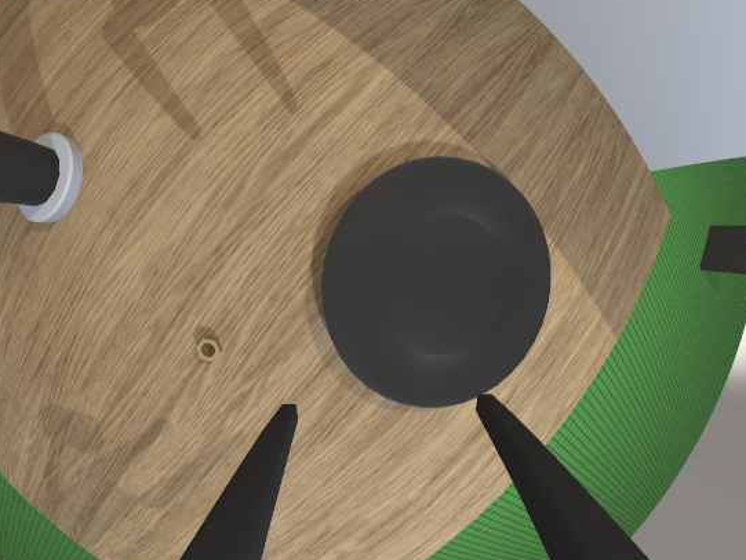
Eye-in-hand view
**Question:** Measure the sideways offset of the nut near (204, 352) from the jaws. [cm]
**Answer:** Left by 14.4 cm.

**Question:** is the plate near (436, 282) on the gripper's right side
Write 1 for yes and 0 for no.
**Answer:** 1

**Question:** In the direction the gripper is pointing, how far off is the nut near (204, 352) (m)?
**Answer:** 0.131 m.

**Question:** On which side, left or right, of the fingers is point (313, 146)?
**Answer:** Left.

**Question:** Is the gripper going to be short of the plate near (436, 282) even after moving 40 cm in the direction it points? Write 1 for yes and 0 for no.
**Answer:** 0

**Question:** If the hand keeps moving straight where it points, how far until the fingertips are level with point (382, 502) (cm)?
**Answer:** 14.2 cm.

